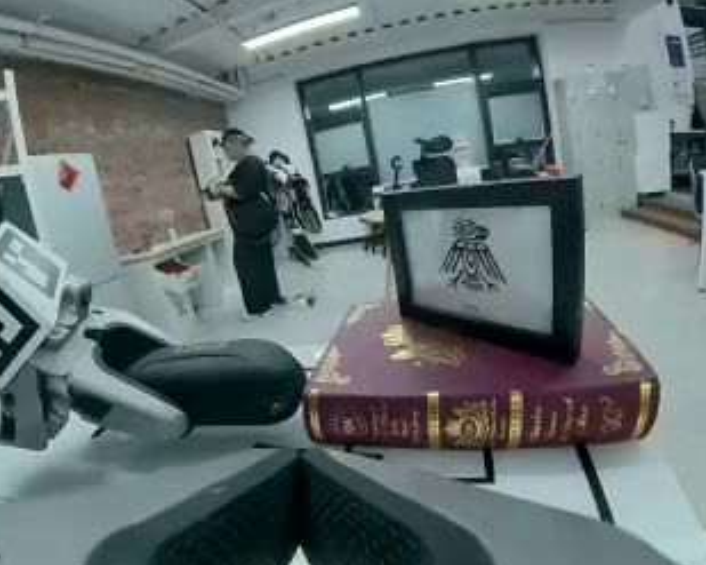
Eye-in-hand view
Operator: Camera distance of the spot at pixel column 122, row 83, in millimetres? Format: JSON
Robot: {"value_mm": 2774}
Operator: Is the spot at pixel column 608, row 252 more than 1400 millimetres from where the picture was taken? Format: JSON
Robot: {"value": true}
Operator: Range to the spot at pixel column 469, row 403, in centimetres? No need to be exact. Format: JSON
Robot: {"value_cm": 19}
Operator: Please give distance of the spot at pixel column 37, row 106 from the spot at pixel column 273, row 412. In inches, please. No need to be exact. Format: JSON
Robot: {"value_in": 128}
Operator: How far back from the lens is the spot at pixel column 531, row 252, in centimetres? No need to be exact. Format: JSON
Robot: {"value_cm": 20}
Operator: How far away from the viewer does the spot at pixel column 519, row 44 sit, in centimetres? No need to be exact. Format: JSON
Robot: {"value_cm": 406}
